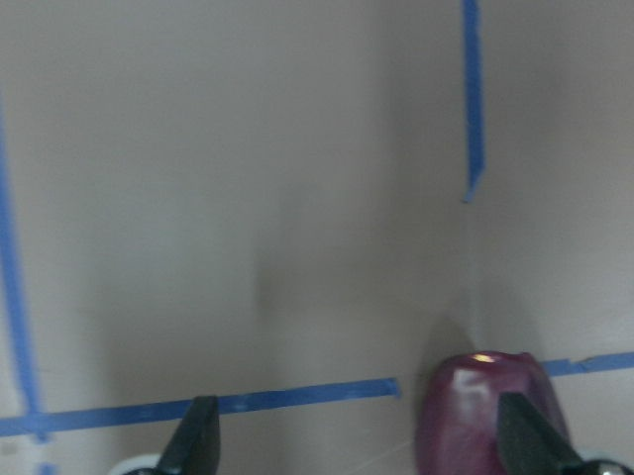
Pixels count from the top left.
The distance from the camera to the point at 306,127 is 9.4 in.
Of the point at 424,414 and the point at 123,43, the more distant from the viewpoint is the point at 424,414.
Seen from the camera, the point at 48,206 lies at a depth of 8.9 in.
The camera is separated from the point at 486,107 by 9.9 in.
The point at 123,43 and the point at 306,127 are 3.8 in apart.
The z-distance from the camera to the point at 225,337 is 9.6 in.
